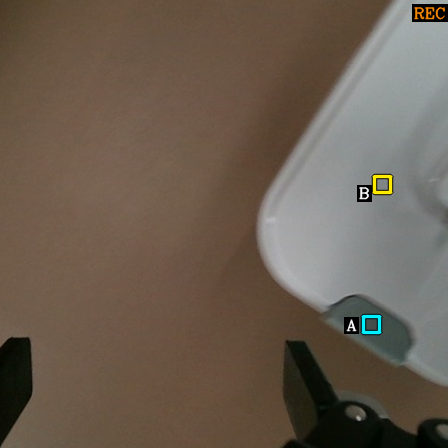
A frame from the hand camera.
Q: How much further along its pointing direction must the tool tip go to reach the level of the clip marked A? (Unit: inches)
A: 5.7 in
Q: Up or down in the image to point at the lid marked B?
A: up
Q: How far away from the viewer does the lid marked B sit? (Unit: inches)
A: 11.9 in
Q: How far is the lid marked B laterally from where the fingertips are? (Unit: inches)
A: 5.8 in right
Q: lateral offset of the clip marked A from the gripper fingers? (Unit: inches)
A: 5.8 in right
